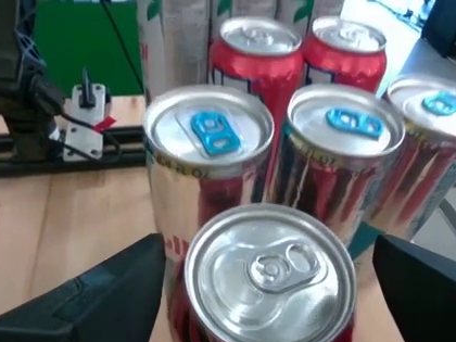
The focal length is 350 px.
lens-to-red cola can at <264, 288> distance (m):
0.106
fingertip aim correction toward the red cola can at <264, 288> (m; positive means left and up):
(+0.005, -0.009)
